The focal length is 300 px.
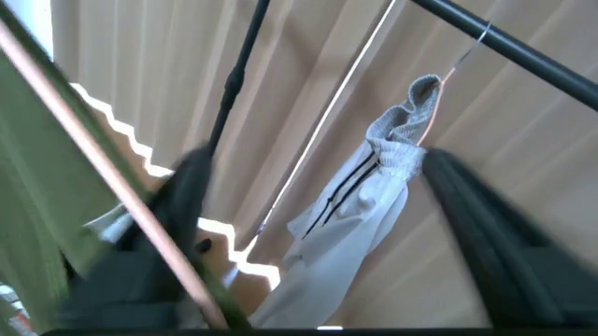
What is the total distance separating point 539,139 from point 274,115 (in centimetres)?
55.0

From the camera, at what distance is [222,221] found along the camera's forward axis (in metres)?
1.090

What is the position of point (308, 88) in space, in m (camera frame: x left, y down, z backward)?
(-0.027, -0.184, -0.697)

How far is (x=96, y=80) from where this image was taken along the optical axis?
1050 mm

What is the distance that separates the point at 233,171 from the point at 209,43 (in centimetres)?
36.7

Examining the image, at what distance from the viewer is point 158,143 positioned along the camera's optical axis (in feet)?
3.493

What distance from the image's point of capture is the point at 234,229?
1093mm

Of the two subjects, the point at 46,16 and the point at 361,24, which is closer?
the point at 361,24

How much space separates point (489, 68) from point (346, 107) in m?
0.279

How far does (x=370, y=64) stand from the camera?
0.613 metres

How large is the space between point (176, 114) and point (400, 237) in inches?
29.41

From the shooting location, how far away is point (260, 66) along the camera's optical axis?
2.351 ft

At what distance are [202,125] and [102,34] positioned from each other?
424mm

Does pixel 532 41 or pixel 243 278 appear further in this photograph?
pixel 243 278

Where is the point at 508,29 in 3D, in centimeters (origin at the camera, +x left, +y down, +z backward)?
(-34.2, -22.5, -48.5)

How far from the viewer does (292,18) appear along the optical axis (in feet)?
2.051

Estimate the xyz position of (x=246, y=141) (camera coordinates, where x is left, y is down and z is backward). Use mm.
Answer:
(142, -75, -849)

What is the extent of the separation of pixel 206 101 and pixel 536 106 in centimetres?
76.2

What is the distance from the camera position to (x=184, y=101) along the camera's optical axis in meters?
0.897

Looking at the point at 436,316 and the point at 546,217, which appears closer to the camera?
the point at 546,217

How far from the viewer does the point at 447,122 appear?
0.595 m
